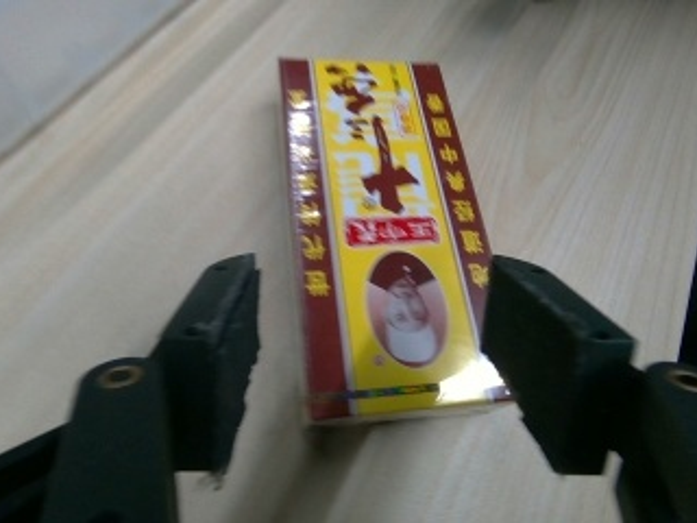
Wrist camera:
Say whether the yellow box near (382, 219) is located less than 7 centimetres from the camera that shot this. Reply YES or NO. NO
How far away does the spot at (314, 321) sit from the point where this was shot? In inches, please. The spot at (314, 321) sits about 4.8 inches away.
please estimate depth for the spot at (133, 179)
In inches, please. Somewhere near 6.3 inches.
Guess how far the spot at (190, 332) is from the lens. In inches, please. Roughly 2.8 inches from the viewpoint.
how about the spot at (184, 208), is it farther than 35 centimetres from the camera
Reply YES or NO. NO
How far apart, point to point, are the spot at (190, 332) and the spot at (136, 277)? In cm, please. Close to 8.5 centimetres.
